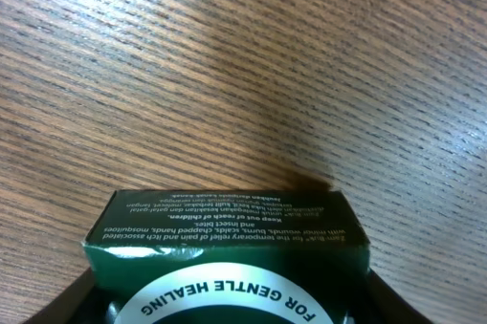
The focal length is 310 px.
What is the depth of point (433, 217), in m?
0.10
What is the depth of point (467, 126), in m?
0.09
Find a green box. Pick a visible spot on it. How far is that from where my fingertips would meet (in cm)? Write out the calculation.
Where the fingertips would meet: at (228, 262), depth ≈ 9.5 cm
Green box: at (234, 256), depth ≈ 6.5 cm
Ahead = object depth − fingertip depth = 6.5 − 9.5 = -3.0 cm
Right of the fingertips ≈ 0.2 cm
Down from the fingertips ≈ -1.2 cm
Total distance = √(ahead² + right² + down²) = √((-3.0)² + 0.2² + (-1.2)²) = 3.2 cm
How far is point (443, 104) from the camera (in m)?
0.08
